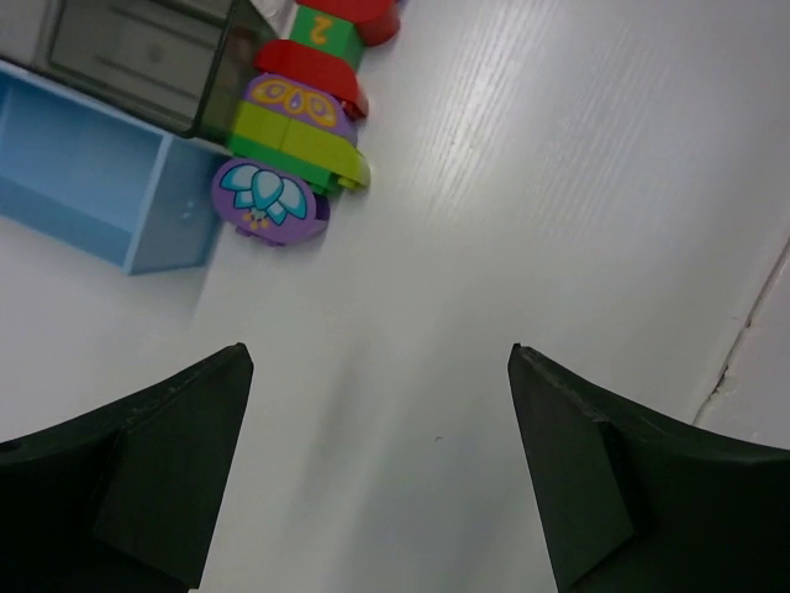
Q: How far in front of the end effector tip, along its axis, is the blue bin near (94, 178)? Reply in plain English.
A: The remaining forward travel before the fingers are even with the blue bin is 0.180 meters.
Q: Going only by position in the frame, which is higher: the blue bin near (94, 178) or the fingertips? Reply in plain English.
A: The blue bin near (94, 178) is higher in the frame.
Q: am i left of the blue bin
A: Nope
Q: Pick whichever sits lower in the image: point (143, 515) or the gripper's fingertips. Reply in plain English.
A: In the image, point (143, 515) appears lower than the gripper's fingertips.
